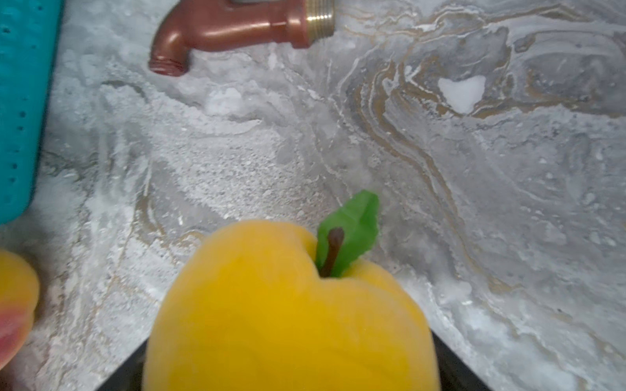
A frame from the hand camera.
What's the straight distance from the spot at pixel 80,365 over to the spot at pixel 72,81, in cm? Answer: ~18.4 centimetres
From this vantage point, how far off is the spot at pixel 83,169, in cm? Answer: ~16.9 centimetres
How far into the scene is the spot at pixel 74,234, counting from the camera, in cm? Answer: ~17.3 centimetres
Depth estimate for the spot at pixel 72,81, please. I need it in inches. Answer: ~6.6 inches
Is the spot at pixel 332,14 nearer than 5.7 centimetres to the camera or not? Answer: no
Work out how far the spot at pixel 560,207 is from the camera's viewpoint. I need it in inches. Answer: ~5.3 inches
